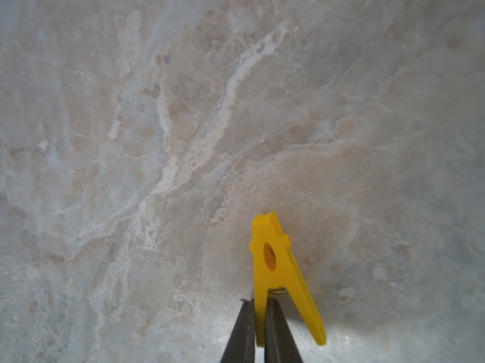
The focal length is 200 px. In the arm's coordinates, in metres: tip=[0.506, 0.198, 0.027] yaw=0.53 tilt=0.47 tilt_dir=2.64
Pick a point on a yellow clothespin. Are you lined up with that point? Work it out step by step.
Yellow clothespin: pixel (276, 276)
Where the gripper would land: (260, 308)
Offset right in the image ≈ 0.009 m
Offset up in the image ≈ 0.019 m
Image right, in the arm's axes = (cos(yaw), sin(yaw)) = (cos(0.53), sin(0.53)) = (0.863, 0.506)
Image up, in the arm's axes = (-sin(yaw), cos(yaw)) = (-0.506, 0.863)
Move = offset right · image right + offset up · image up = 0.009 · (0.863, 0.506) + 0.019 · (-0.506, 0.863) = (-0.002, 0.021) m
Target = tip + move = (0.506, 0.198) + (-0.002, 0.021) = (0.504, 0.219) m
Length of the move = √((-0.002)² + 0.021²) = 0.021 m
Lined up (within 0.02 m)? 0.021 ≥ 0.02, so no
